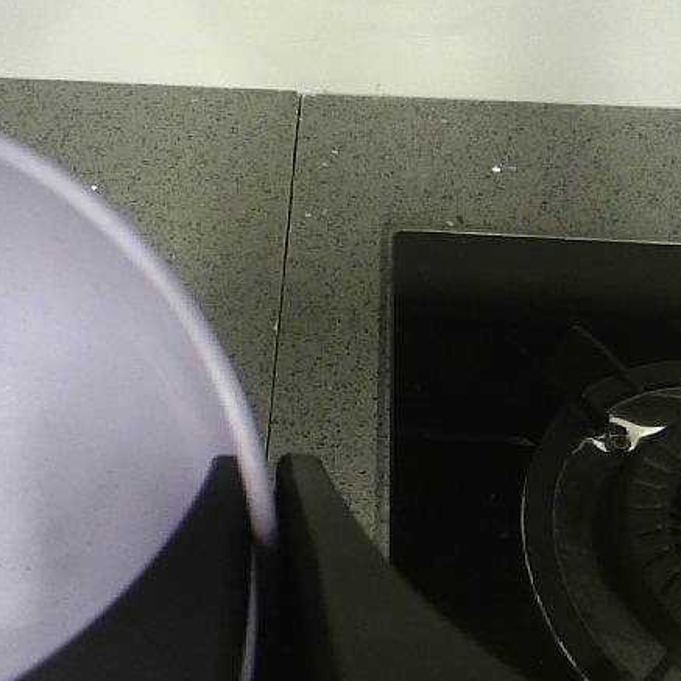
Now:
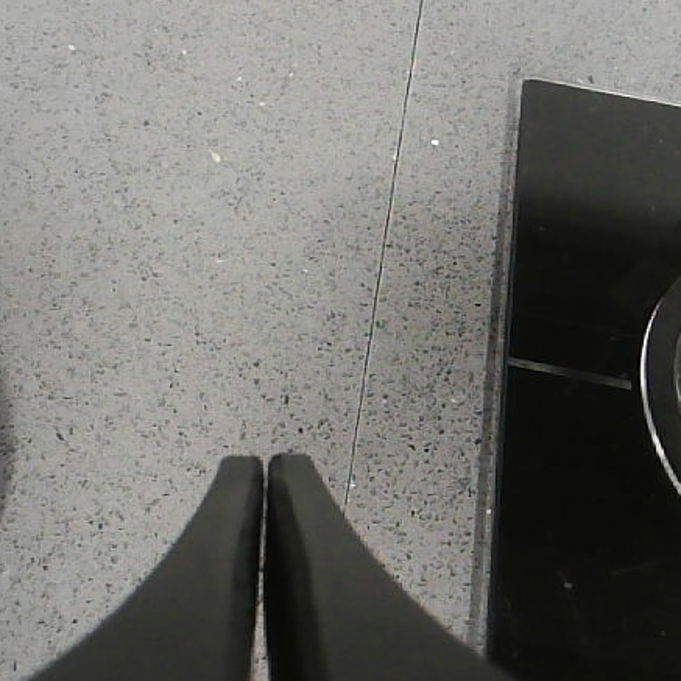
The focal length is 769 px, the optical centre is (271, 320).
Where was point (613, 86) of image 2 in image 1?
[482, 224]
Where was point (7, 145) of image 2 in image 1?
out of view
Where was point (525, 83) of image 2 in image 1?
[397, 235]
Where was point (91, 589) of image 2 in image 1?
out of view
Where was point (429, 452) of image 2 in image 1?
hidden
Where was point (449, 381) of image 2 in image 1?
hidden
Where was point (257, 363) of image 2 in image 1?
hidden
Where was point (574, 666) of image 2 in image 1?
out of view
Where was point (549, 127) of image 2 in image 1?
[420, 277]
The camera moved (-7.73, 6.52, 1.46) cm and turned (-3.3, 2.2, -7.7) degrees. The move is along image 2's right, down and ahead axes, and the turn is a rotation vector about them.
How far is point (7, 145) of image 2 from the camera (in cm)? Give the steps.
In image 1: out of view, so can't triangulate
Depth ≈ 38.8 cm
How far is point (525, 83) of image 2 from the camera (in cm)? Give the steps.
In image 1: (397, 235)
Lens distortion: small
With the camera's turn undone = (397, 235) rotated by (3.3, -2.2, 7.7) degrees = (381, 206)
Shift in x = 381 − 525 = -144 px
Pixels from centre = 381 − 271 = 110 px
Depth = (focal length × move right − pixels from centre × move ahead) / shift = (769 × (-7.73) − 110 × 1.46) / (-144) = (-5944.37 − 160.6) / (-144) = -6104.97 / (-144) = 42.4 cm
